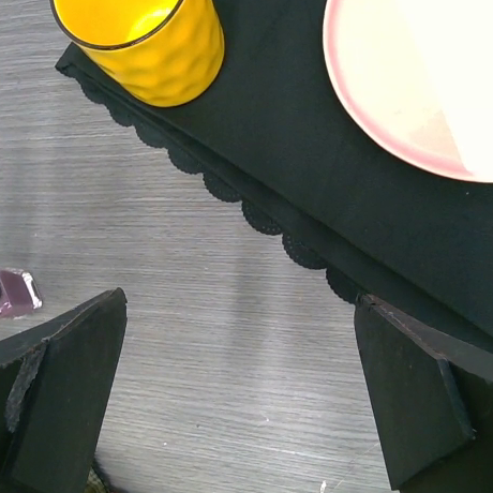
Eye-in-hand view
**If the gripper were to line up with the nail polish bottle, would it shift left or right?**
left

**Under 40 centimetres from my fingertips to the yellow cup?**
yes

**The nail polish bottle — how far ahead of the fingertips along the approach axis? [cm] A rough figure will do. Write numbers in words.**
nine centimetres

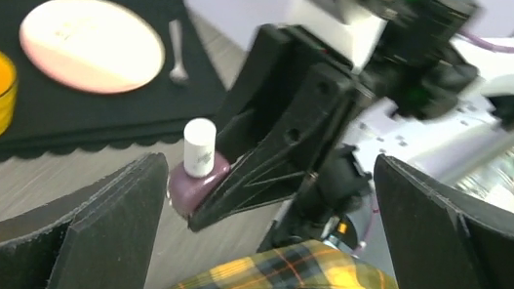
**If the gripper were to line up with the white cap at x=201, y=131, would it shift left or right?**
left

**The white cap at x=201, y=131 — how far ahead of the fingertips along the approach axis? [cm] A rough figure will do. Write numbers in words.**
three centimetres

